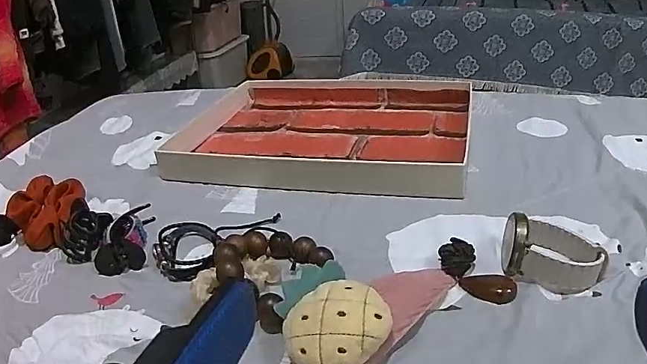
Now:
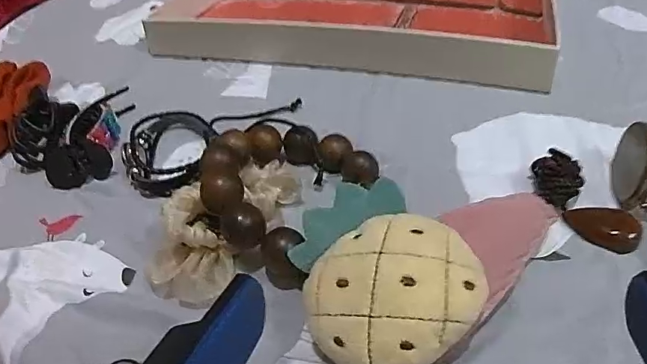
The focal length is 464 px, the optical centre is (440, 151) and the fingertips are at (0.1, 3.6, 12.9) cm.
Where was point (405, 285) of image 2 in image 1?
[339, 316]
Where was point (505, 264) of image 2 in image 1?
[411, 310]
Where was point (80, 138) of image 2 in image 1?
[119, 239]
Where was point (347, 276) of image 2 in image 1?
[307, 314]
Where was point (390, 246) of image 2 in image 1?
[332, 296]
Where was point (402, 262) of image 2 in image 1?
[338, 304]
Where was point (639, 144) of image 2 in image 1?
[513, 227]
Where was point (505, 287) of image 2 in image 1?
[409, 324]
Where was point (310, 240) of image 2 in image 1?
[286, 299]
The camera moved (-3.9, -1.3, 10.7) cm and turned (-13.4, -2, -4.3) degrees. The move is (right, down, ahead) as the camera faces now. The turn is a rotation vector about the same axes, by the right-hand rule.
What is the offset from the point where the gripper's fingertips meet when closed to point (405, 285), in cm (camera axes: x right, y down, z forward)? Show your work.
Match in image 1: (339, 316)
Lens distortion: too large to triangulate
Estimated depth: about 13.7 cm
Right of the camera: about -1.1 cm
Down from the camera: about 4.1 cm
From the fingertips = (right, down, depth) - fingertips = (-1.1, 4.1, 13.7) - (0.1, 3.6, 12.9) = (-1.2, 0.5, 0.8) cm
Would closing now pinch that exact spot? maybe
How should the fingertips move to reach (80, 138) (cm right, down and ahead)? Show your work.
Match in image 1: (119, 239)
Lens distortion: large, but it mostly cancels out here
Without the rotation = (119, 239) rotated by (13.4, 2, 4.3) degrees = (144, 106)
Disparity in x = 144 - 80 = 64 px
Pixels from centre = 144 - 440 = -296 px
Depth = (focal length * move right - pixels from centre * move ahead) / disparity = (464 * (-3.9) - (-296) * 10.7) / 64 = (-1809.6 - (-3167.2)) / 64 = 1357.6 / 64 = 21.2 cm
Right of the camera: about -21.2 cm
Down from the camera: about -0.8 cm
From the fingertips = (right, down, depth) - fingertips = (-21.2, -0.8, 21.2) - (0.1, 3.6, 12.9) = (-21.3, -4.4, 8.3) cm
Would closing now pinch that exact spot? no
